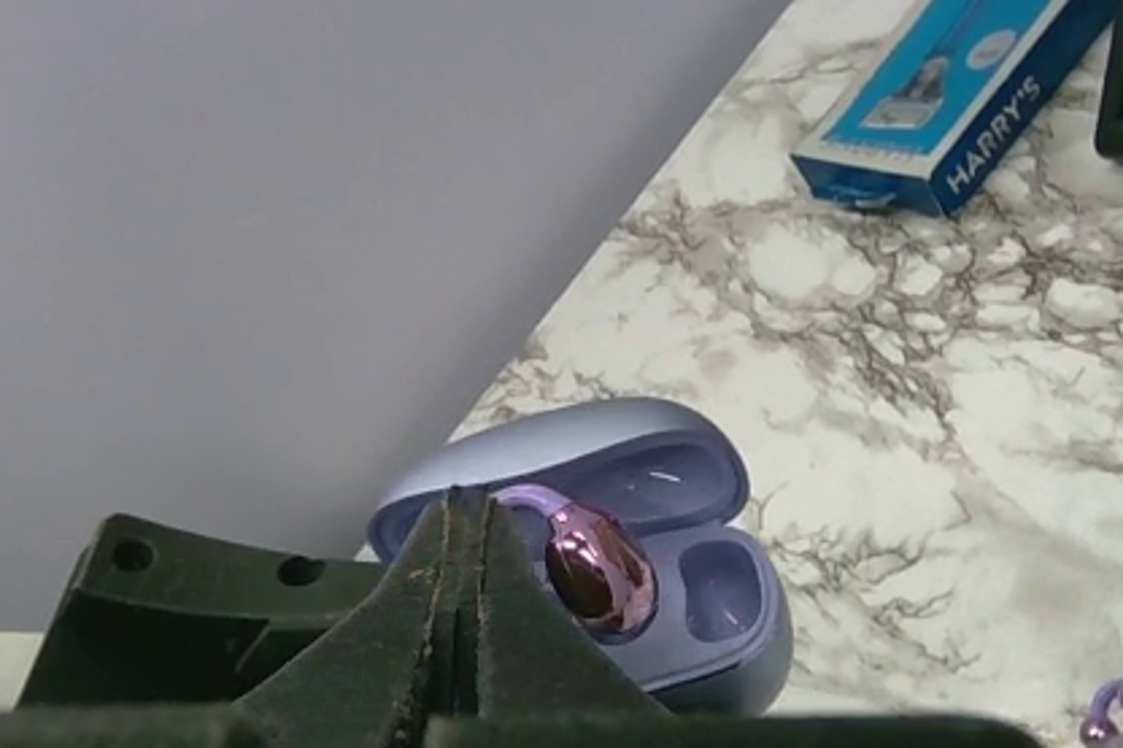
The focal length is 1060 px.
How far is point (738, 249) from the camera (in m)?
0.69
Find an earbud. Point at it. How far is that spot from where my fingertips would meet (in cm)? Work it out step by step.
Where the fingertips would meet: pixel (471, 535), depth ≈ 14.9 cm
Earbud: pixel (600, 571), depth ≈ 14.1 cm
Forward = object depth - fingertip depth = 14.1 - 14.9 = -0.8 cm
Right of the fingertips ≈ 1.7 cm
Down from the fingertips ≈ 0.4 cm
Distance = √(forward² + right² + down²) = √((-0.8)² + 1.7² + 0.4²) = 1.9 cm
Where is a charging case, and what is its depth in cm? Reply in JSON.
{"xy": [635, 457], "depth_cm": 16.6}
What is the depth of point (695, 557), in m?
0.17
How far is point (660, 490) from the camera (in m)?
0.17
